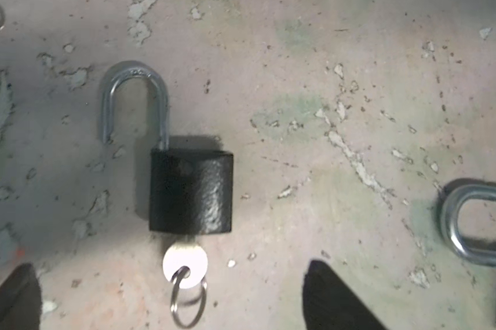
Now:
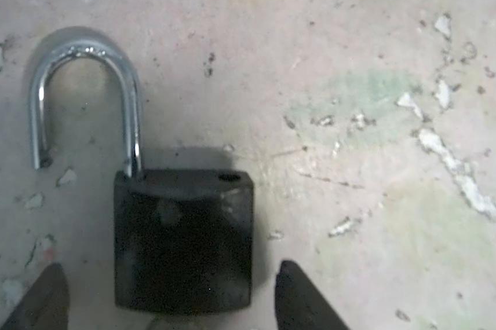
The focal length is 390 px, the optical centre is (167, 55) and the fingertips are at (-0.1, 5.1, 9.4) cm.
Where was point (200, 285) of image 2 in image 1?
[202, 215]
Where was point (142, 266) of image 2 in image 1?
[168, 202]
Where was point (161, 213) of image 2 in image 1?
[181, 168]
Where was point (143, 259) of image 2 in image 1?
[168, 198]
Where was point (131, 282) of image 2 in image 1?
[160, 213]
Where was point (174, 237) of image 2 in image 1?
[187, 184]
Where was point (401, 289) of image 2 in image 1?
[323, 236]
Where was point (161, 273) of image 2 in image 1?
[179, 207]
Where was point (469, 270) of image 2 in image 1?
[364, 224]
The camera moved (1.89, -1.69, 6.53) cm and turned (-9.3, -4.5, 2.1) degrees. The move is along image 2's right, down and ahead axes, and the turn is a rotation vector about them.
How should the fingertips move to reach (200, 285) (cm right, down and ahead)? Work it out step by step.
Match in image 1: (202, 215)
Lens distortion: small
Corrected for the turn = (202, 215) rotated by (9.3, 4.5, -2.1) degrees = (235, 144)
Shift in y = 144 - 285 = -141 px
Pixels from centre = 144 - 55 = 89 px
Depth = (focal length × move down - pixels from centre × move ahead) / shift = (390 × (-1.69) - 89 × 6.53) / (-141) = (-659.1 - 581.17) / (-141) = -1240.27 / (-141) = 8.8 cm
Right of the camera ≈ 0.7 cm
Down from the camera ≈ 4.8 cm
From the fingertips = (right, down, depth) - fingertips = (0.7, 4.8, 8.8) - (-0.1, 5.1, 9.4) = (0.8, -0.3, -0.6) cm
Between the fingers? yes
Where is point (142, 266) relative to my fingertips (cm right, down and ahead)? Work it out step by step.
Match in image 1: (168, 202)
Lens distortion: small
Corrected for the turn = (168, 202) rotated by (9.3, 4.5, -2.1) degrees = (202, 133)
Shift in y = 133 - 266 = -133 px
Pixels from centre = 133 - 55 = 78 px
Depth = (focal length × move down - pixels from centre × move ahead) / shift = (390 × (-1.69) - 78 × 6.53) / (-133) = (-659.1 - 509.34) / (-133) = -1168.44 / (-133) = 8.8 cm
Right of the camera ≈ -0.5 cm
Down from the camera ≈ 4.4 cm
From the fingertips = (right, down, depth) - fingertips = (-0.5, 4.4, 8.8) - (-0.1, 5.1, 9.4) = (-0.4, -0.7, -0.6) cm
Between the fingers? yes
